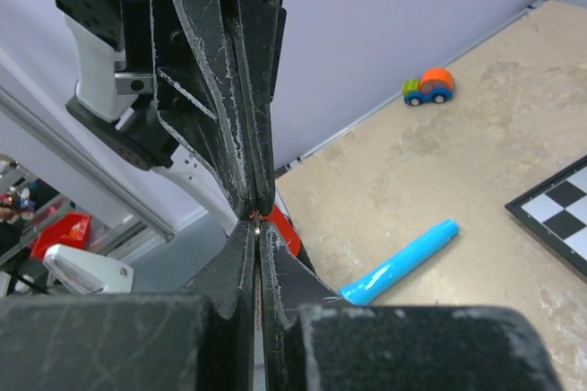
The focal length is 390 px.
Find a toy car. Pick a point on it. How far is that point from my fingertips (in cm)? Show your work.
Where the fingertips would meet: at (256, 250), depth ≈ 14.8 cm
Toy car: at (427, 90), depth ≈ 79.0 cm
Forward = object depth - fingertip depth = 79.0 - 14.8 = 64.2 cm
Right of the fingertips ≈ 33.9 cm
Down from the fingertips ≈ -21.2 cm
Total distance = sqrt(forward^2 + right^2 + down^2) = sqrt(64.2^2 + 33.9^2 + (-21.2)^2) = 75.6 cm
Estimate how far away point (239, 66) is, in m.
0.138
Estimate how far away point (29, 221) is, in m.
1.559
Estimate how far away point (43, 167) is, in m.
1.005
